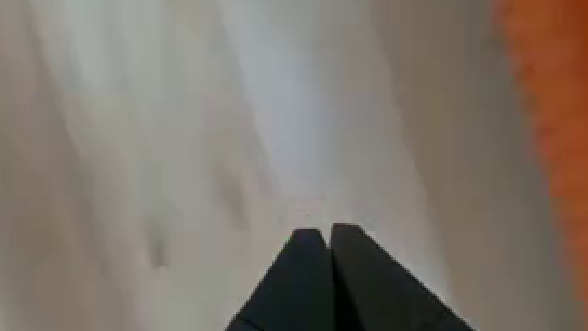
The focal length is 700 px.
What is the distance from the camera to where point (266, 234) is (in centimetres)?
21.4

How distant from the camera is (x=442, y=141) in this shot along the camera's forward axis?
8.57 inches

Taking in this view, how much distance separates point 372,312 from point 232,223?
138mm

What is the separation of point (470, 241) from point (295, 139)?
62mm

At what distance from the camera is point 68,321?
0.688ft

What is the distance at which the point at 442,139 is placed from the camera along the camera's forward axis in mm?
218

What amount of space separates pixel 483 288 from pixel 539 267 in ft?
0.06

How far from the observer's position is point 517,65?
8.39 inches

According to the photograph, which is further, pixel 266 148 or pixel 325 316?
pixel 266 148

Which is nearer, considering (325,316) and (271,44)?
(325,316)

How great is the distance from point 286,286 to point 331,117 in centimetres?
13.4

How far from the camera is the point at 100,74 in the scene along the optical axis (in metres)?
0.21

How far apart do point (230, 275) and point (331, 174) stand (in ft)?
0.14

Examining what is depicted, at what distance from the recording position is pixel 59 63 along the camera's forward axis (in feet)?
0.67

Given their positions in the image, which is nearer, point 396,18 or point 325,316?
point 325,316

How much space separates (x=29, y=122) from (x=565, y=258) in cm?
16.9

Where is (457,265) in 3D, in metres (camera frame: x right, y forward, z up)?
(0.050, 0.221, -0.030)

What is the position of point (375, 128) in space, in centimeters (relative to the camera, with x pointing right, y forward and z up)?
(2.4, 21.5, 1.1)

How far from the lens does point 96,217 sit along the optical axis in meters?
0.21

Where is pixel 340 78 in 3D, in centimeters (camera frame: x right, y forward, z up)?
(1.4, 21.3, 2.6)

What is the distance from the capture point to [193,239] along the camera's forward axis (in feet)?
0.69
